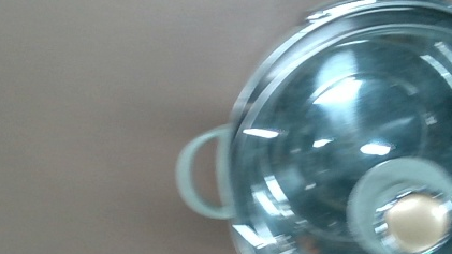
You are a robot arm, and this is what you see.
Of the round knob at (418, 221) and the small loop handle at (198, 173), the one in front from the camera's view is the round knob.
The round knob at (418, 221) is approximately 0.034 m in width.
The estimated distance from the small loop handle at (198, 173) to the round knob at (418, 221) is 0.261 m.
